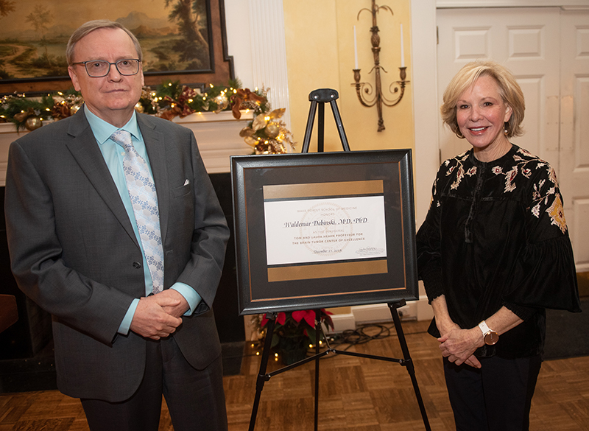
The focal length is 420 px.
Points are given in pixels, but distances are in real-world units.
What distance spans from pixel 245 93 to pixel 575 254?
127 inches

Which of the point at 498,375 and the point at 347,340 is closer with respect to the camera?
the point at 498,375

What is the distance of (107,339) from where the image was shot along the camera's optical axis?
1.16 metres

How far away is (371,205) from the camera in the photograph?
1.40 metres

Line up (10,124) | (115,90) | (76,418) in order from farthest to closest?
1. (10,124)
2. (76,418)
3. (115,90)

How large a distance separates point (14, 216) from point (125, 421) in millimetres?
678

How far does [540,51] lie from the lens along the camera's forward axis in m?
3.30

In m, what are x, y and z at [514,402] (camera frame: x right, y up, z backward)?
(0.68, -0.58, -1.29)

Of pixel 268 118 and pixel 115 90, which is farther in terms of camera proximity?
pixel 268 118

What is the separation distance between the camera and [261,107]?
9.07ft

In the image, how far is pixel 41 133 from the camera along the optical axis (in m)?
1.20

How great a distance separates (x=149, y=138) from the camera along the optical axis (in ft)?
4.29

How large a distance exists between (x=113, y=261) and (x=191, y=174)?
37 cm

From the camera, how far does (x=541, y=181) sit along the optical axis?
4.00 feet

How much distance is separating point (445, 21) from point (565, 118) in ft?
4.36

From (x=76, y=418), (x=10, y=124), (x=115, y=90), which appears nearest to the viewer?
(x=115, y=90)

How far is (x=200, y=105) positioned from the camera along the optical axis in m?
2.67

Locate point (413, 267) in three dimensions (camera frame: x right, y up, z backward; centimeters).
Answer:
(41, -18, -143)

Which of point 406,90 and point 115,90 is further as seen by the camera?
point 406,90

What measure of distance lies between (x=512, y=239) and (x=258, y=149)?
172 centimetres

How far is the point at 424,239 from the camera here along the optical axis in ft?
5.08

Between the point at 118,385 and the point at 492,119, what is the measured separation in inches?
54.6

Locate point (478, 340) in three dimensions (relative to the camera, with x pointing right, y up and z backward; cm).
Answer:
(57, -39, -129)
